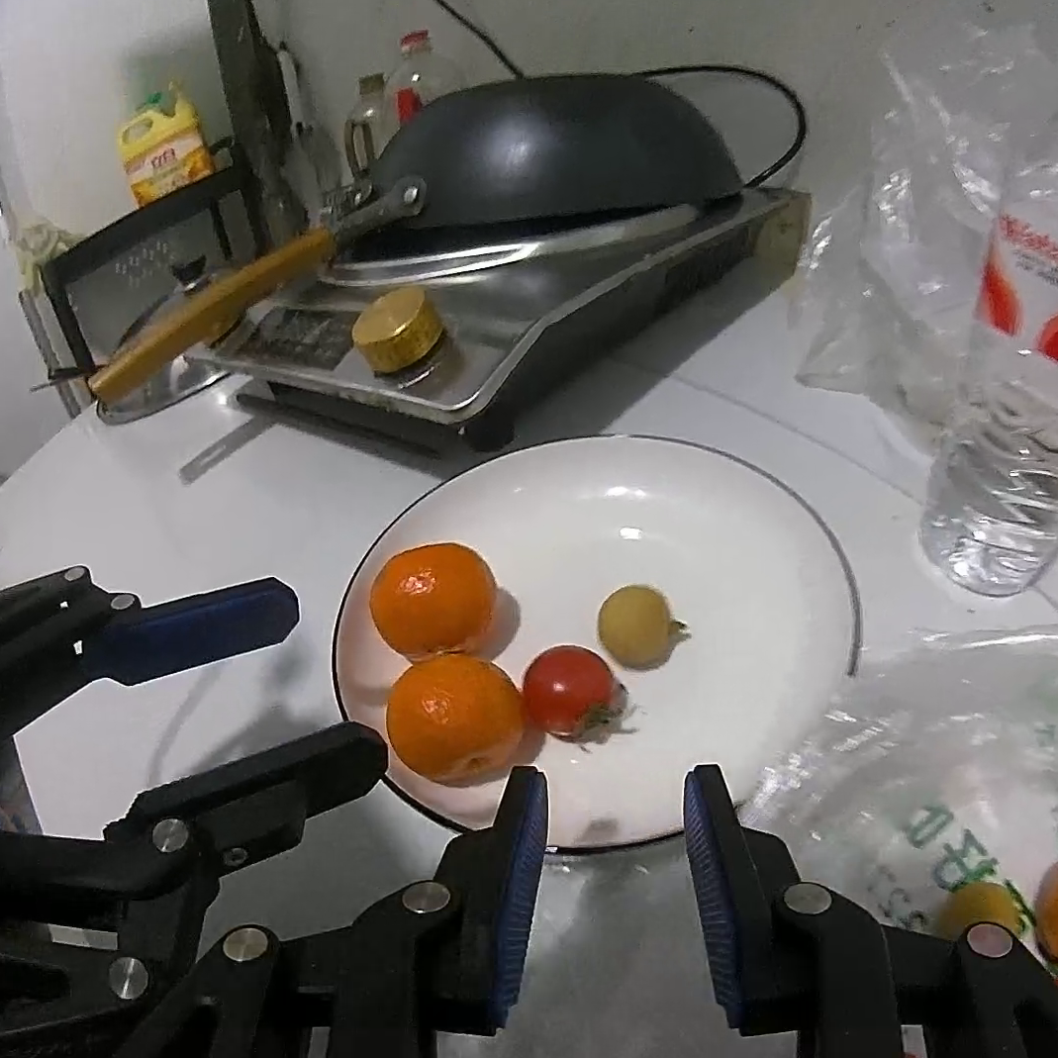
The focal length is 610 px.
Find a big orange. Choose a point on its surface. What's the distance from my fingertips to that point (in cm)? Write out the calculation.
Where the fingertips would meet: at (619, 788), depth ~ 12.9 cm
Big orange: at (454, 715), depth ~ 16.1 cm
Ahead = object depth - fingertip depth = 16.1 - 12.9 = 3.2 cm
Right of the fingertips ~ -4.4 cm
Down from the fingertips ~ -1.1 cm
Distance = sqrt(ahead**2 + right**2 + down**2) = sqrt(3.2**2 + (-4.4)**2 + (-1.1)**2) = 5.6 cm
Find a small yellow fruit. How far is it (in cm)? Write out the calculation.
Pixel: (635, 625)
Opposite edges: (608, 597), (667, 655)
Span in pixels = sqrt((667 - 608)**2 + (655 - 597)**2) = 83 px
Physical span ~ 2.7 cm
Depth = focal length * physical span / span in pixels = 610 * 2.7 / 83 = 19.8 cm
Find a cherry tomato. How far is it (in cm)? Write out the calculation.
Pixel: (575, 696)
Opposite edges: (543, 652), (595, 732)
Span in pixels = sqrt((595 - 543)**2 + (732 - 652)**2) = 95 px
Physical span ~ 2.9 cm
Depth = focal length * physical span / span in pixels = 610 * 2.9 / 95 = 18.6 cm
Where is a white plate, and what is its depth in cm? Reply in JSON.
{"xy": [570, 522], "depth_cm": 25.2}
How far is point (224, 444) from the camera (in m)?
0.362
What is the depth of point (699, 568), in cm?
23.3
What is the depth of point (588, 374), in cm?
35.5
